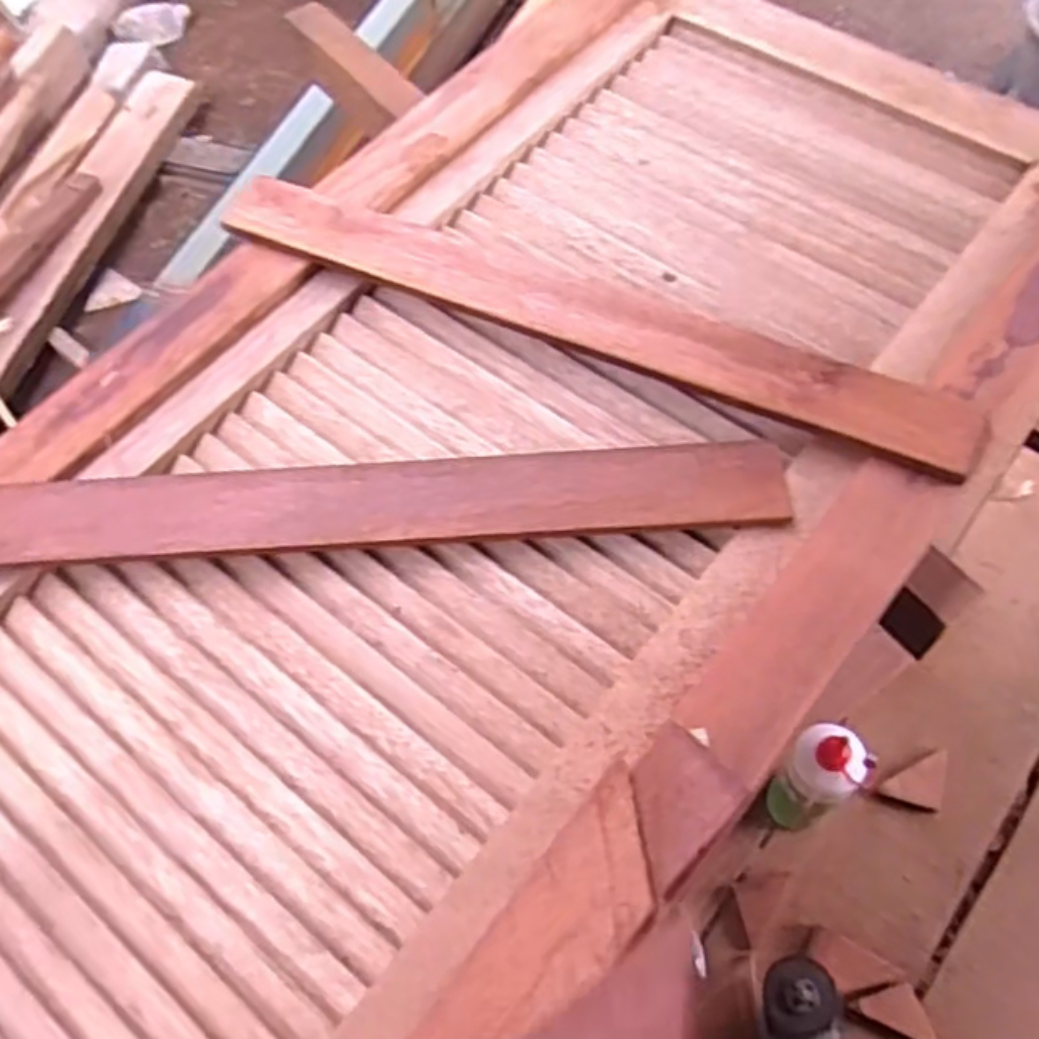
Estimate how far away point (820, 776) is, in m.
0.933
